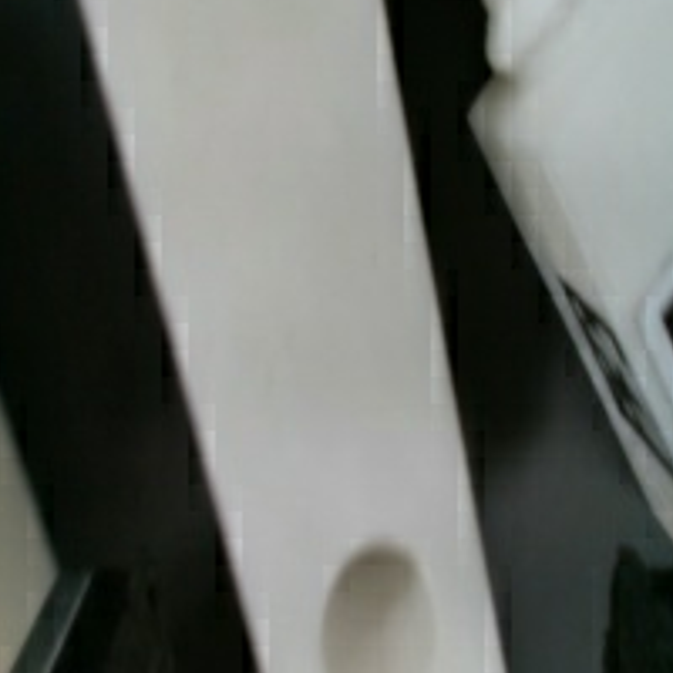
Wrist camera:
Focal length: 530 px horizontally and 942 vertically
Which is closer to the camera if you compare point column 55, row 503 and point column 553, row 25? point column 553, row 25
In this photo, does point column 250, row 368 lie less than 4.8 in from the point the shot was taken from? yep
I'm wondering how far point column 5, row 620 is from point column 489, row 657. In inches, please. 3.2 in
